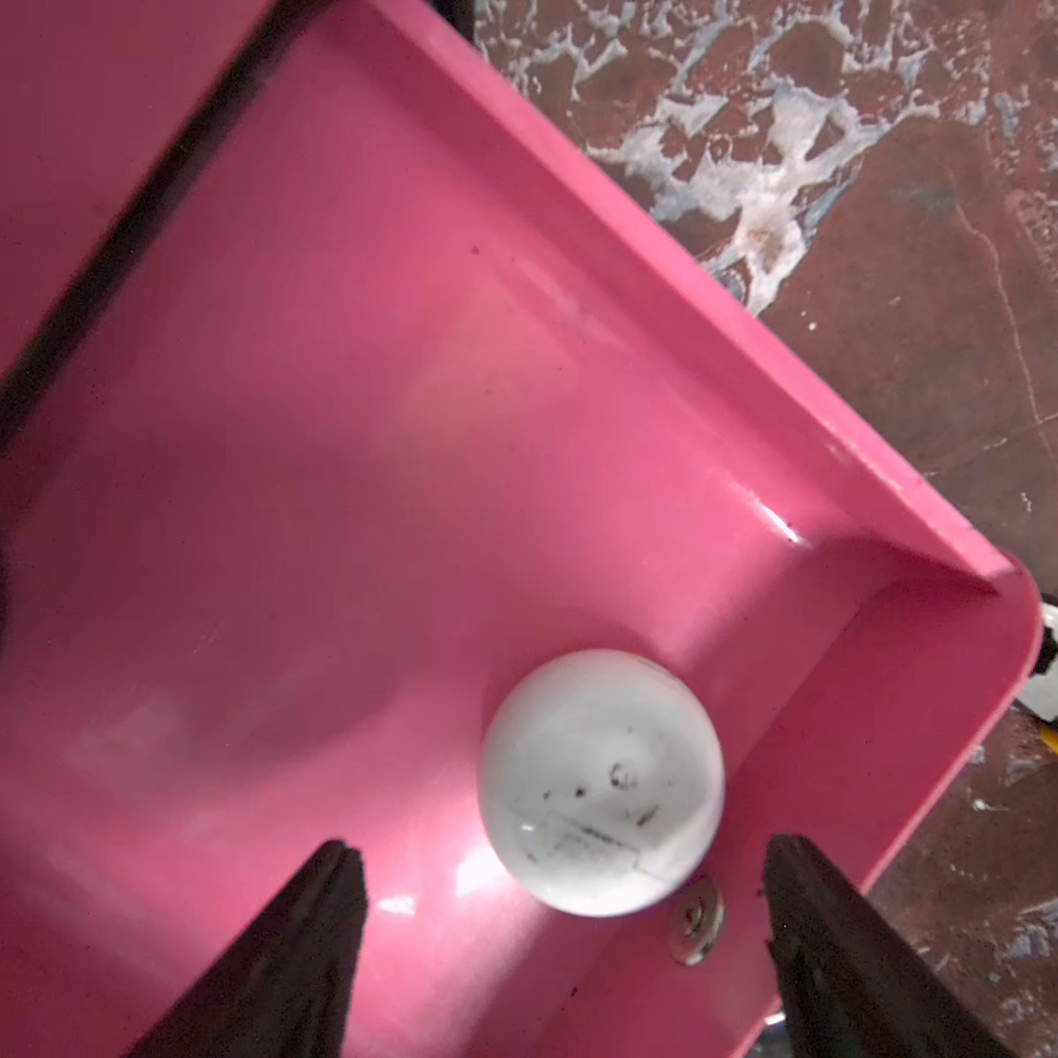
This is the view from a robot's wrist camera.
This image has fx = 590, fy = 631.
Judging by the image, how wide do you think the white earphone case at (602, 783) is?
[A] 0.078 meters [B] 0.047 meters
[B]

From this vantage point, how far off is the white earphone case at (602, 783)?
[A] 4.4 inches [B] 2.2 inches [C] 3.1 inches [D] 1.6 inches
[A]

